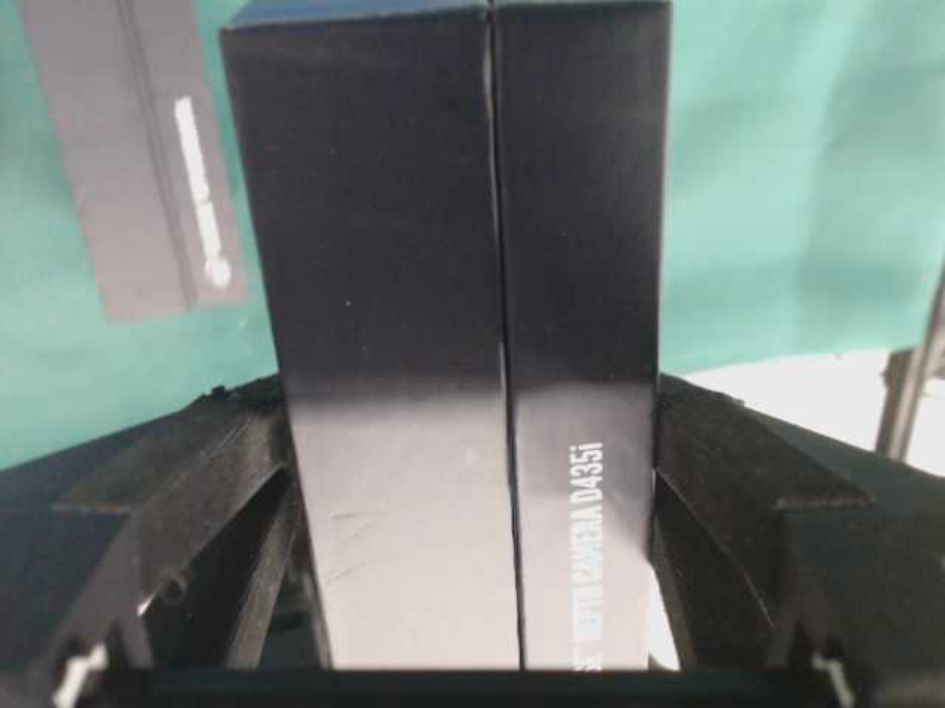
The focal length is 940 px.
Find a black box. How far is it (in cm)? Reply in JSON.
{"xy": [362, 96], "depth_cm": 10.6}
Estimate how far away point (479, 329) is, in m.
0.121
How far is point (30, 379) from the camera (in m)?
0.452
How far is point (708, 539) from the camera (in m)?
0.132
